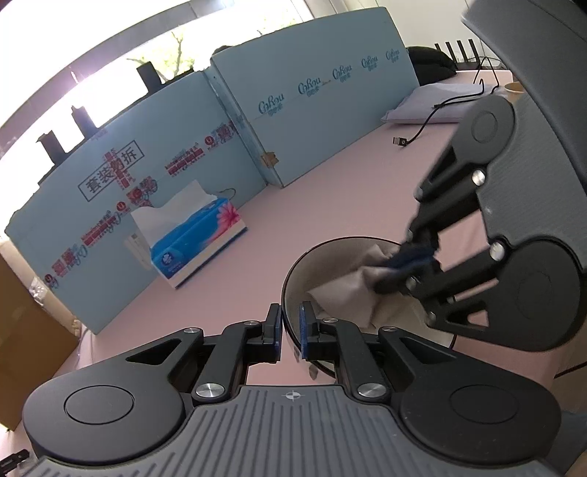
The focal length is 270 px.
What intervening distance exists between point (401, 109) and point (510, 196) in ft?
1.640

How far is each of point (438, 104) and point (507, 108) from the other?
0.445m

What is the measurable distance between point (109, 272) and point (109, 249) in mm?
42

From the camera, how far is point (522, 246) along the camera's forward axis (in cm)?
8.1

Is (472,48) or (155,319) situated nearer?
(155,319)

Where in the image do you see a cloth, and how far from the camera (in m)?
(352,294), 0.172 m

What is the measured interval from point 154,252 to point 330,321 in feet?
1.141

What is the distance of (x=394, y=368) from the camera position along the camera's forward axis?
0.078m

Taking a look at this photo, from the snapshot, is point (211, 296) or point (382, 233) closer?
point (382, 233)

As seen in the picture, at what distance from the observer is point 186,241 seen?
384 mm

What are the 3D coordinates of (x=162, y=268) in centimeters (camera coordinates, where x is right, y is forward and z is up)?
(-19.1, 37.0, -3.1)

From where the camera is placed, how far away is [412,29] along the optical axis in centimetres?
137.9

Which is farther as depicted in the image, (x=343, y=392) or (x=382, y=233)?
(x=382, y=233)

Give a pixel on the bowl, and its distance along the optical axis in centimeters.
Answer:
(294,283), 16.7 centimeters

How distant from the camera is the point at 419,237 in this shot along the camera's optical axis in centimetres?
15.4

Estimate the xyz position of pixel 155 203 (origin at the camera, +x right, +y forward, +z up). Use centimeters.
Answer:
(-24.1, 43.6, 7.6)

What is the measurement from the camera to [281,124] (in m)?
0.454

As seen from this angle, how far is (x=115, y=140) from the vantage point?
36.8 centimetres

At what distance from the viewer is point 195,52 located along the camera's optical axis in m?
2.771
